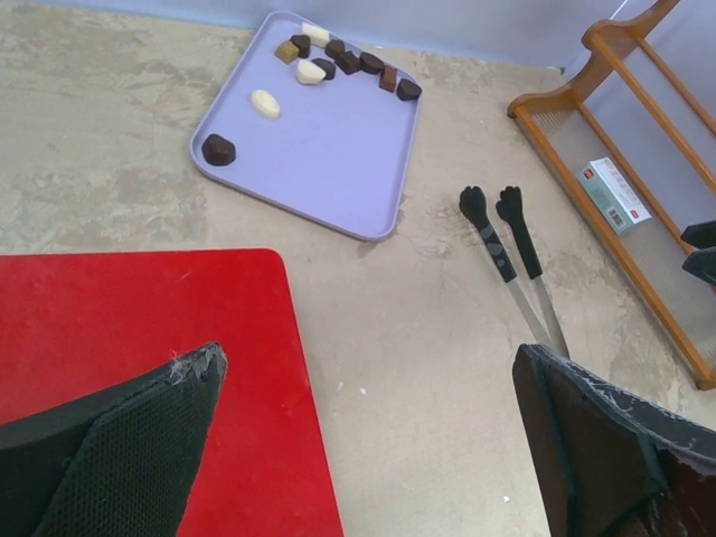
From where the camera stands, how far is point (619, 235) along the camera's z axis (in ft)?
2.196

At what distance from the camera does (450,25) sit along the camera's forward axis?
0.733 meters

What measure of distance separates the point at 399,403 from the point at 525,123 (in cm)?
49.9

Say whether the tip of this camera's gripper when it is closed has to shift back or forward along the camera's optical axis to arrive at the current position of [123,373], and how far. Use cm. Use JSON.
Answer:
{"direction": "forward", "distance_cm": 16.0}

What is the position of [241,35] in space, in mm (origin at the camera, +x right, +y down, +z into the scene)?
(-142, -286, 605)

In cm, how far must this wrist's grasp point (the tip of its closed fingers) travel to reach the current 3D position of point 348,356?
29.7

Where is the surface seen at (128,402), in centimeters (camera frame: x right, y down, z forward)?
(-4.6, 2.7, 10.1)

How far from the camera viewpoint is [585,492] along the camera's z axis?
0.098m

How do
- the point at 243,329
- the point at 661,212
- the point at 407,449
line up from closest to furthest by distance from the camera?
the point at 243,329 → the point at 407,449 → the point at 661,212

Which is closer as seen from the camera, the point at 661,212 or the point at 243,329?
the point at 243,329

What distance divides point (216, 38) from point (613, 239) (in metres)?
0.582

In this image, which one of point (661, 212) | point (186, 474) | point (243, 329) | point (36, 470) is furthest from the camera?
point (661, 212)

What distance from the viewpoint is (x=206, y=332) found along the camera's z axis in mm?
338

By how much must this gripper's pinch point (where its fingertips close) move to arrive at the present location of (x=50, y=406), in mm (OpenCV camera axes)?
(-179, 52, 138)

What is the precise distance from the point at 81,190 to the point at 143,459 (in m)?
0.389

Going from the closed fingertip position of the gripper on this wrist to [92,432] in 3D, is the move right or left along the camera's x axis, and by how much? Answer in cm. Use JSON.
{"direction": "left", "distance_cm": 5.4}

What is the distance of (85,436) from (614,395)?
10.2cm

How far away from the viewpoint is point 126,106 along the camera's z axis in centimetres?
48.9

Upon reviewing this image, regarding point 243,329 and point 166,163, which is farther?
point 166,163

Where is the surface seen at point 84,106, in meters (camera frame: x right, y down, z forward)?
(-0.253, -0.150, 0.472)

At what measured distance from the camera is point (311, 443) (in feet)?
1.063

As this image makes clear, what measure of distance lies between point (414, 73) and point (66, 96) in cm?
44.0

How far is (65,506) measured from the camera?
8.3 centimetres

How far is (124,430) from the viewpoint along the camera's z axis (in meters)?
0.099

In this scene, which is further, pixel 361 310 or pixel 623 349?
pixel 623 349

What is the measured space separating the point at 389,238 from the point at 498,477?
0.861ft

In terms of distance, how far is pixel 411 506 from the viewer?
39.3 cm
